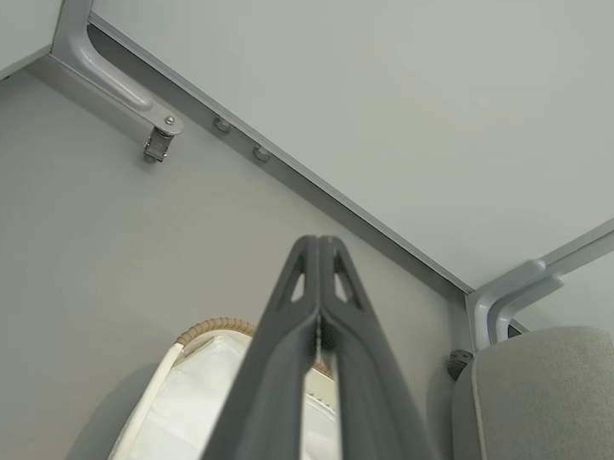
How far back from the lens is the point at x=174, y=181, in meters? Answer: 0.685 m
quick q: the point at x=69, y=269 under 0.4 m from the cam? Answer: no
